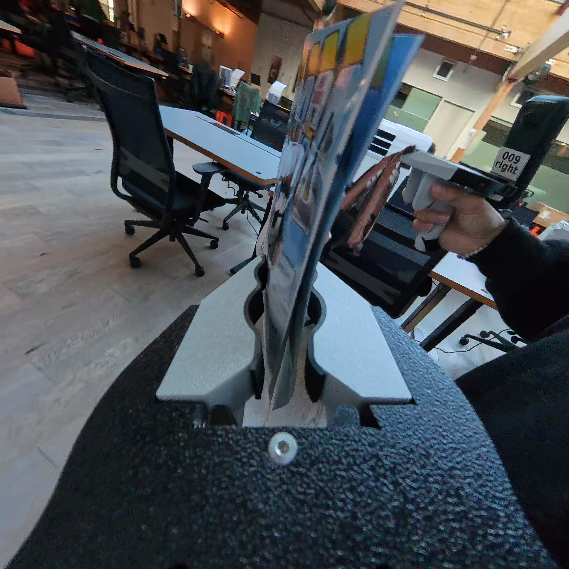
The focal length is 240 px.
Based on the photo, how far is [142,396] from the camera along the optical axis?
6.4 cm

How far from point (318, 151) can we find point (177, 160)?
3.771 metres

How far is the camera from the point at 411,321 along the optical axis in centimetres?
161.6

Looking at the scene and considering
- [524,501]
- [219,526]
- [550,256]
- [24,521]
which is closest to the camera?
[219,526]

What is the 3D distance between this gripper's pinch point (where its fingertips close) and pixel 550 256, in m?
0.373

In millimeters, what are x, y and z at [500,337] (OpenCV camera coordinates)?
(1805, 444, 1993)

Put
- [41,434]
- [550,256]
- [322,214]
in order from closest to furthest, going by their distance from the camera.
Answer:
[322,214], [550,256], [41,434]

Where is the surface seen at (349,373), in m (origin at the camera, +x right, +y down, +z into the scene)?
(0.019, 0.026, 0.070)

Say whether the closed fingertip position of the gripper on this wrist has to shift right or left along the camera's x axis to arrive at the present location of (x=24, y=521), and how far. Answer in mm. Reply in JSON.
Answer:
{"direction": "left", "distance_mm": 738}

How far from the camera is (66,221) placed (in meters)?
1.642

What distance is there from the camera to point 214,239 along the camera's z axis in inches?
74.16

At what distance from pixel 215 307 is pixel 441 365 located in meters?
2.113

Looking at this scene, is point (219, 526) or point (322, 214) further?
point (322, 214)

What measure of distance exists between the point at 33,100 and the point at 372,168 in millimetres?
4996

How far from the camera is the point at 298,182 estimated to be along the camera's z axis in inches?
3.77

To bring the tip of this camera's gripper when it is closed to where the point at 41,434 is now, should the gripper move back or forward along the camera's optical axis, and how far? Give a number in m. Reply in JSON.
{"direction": "forward", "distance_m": 0.668}

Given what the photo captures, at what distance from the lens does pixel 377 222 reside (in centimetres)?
90.9

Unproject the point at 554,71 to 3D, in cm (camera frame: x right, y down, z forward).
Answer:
(551.8, -435.3, 488.7)

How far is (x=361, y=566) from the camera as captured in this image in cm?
3.7

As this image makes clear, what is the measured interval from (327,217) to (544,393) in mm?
276

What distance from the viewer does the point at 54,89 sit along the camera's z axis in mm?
3783

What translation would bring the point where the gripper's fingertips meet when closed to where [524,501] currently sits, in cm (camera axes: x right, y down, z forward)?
(19.9, 19.5, 4.6)

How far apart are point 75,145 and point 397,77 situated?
3.669 metres

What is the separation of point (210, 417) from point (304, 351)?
145.7cm

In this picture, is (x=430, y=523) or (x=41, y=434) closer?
(x=430, y=523)

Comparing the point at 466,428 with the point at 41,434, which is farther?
the point at 41,434

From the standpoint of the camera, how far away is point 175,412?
0.198ft
